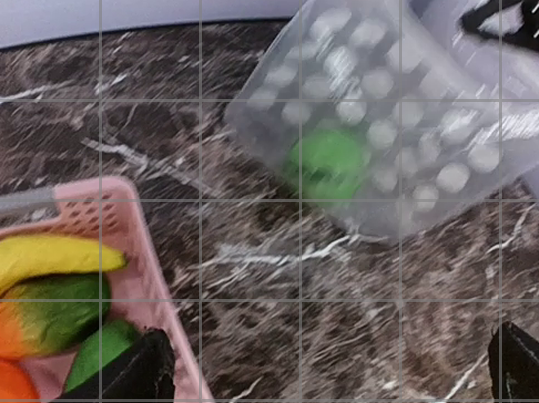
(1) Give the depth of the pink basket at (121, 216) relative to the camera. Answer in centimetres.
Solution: 29.3
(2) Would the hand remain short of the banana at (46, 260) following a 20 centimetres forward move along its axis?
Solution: no
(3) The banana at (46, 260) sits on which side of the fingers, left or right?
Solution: left
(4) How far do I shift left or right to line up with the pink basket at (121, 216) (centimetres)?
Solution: 17.8 left
